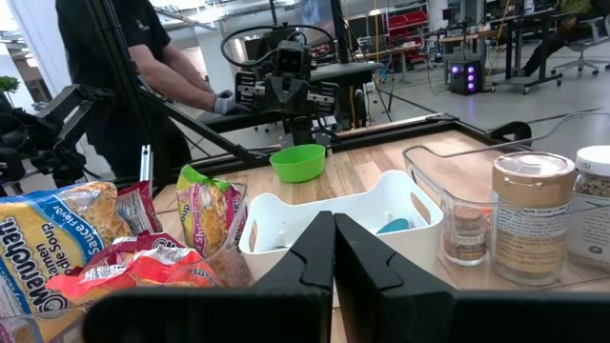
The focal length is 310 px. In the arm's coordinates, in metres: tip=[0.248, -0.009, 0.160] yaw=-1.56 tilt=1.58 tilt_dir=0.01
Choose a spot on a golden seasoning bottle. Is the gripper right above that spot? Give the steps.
Golden seasoning bottle: at (528, 219)
Spot straight below the gripper: below the image
Gap right in the image ≈ 0.166 m
Gap up in the image ≈ 0.138 m
Image right, in the arm's axes = (cos(yaw), sin(yaw)) = (cos(-1.56), sin(-1.56)) = (0.011, -1.000)
Image up, in the arm's axes = (-sin(yaw), cos(yaw)) = (1.000, 0.011)
Move = gap right * image right + gap up * image up = 0.166 * (0.011, -1.000) + 0.138 * (1.000, 0.011) = (0.140, -0.164) m
New position = tip + move = (0.248, -0.009) + (0.140, -0.164) = (0.388, -0.173) m
Distance to move = sqrt(0.140^2 + (-0.164)^2) = 0.216 m
Lined up (within 0.02 m)? 0.216 >= 0.02, so no
